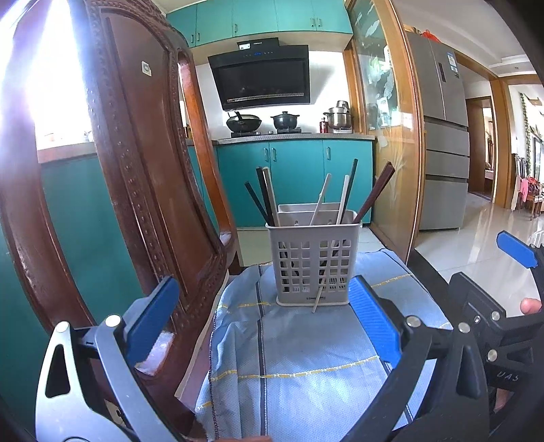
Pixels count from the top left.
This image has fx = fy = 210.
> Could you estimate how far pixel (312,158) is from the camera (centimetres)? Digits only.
154.4
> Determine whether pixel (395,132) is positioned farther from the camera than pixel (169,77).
Yes
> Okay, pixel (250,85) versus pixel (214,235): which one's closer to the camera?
pixel (214,235)
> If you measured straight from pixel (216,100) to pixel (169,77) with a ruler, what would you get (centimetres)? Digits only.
196.6
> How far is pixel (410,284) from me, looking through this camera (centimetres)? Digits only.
33.4
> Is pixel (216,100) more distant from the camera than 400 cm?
No
